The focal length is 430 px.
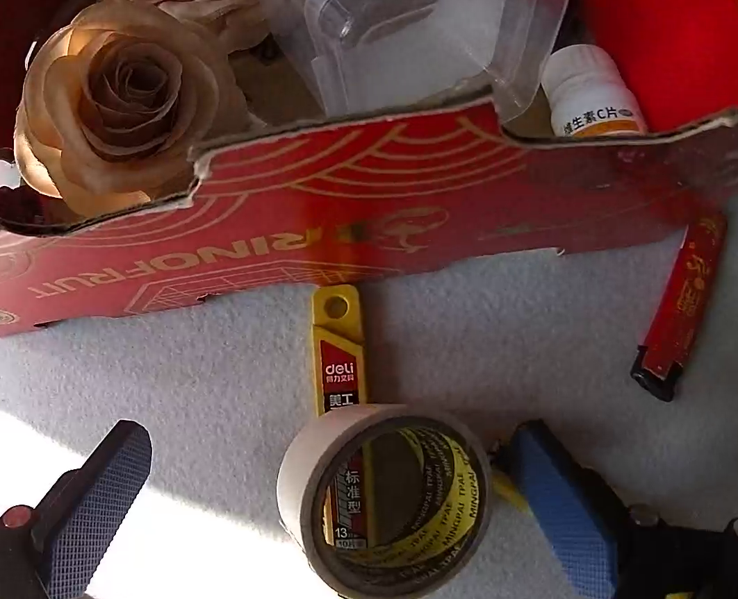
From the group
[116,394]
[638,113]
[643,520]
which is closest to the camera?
[643,520]

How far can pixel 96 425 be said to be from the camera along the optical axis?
4.71 inches

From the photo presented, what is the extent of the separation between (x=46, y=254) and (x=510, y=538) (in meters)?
0.132

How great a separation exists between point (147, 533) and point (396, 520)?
81 mm

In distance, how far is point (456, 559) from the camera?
0.260 ft

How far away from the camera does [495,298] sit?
11.9cm

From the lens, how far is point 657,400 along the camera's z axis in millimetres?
108

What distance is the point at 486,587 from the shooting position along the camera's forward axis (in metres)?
0.101

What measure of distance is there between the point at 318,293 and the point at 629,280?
9.6 centimetres

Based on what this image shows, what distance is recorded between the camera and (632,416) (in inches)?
4.25

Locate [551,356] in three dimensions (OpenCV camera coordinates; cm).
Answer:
(5.3, 1.6, 11.4)

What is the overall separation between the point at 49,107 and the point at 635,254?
0.584 feet

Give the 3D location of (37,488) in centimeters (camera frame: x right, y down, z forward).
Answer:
(-12.5, 7.4, 11.6)

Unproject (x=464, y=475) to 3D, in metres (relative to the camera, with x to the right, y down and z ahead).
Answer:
(0.022, 0.039, 0.088)

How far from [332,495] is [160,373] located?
65mm

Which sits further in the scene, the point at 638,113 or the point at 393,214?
the point at 638,113

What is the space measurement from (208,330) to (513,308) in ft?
0.297

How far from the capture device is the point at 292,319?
122 mm

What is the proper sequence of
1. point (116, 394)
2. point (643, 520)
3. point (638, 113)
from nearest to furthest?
point (643, 520)
point (638, 113)
point (116, 394)

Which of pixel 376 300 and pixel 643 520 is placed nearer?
pixel 643 520

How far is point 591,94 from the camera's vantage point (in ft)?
0.332

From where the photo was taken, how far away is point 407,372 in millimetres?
116

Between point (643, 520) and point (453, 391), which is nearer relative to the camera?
point (643, 520)
